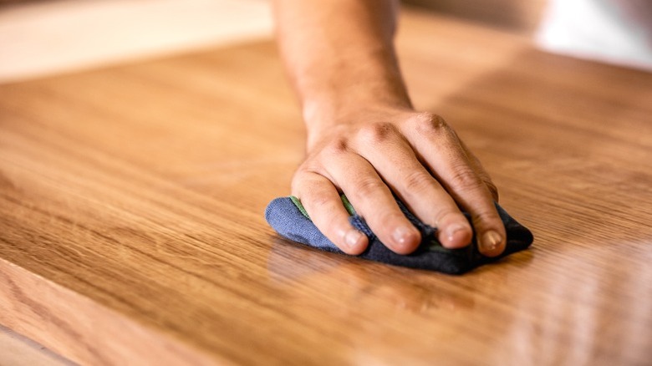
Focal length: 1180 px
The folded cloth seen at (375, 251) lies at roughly 635 mm from the camera.
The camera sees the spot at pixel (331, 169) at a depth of 674 mm.
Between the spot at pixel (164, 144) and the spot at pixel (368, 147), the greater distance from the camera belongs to the spot at pixel (164, 144).
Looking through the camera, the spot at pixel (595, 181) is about 769 mm away.
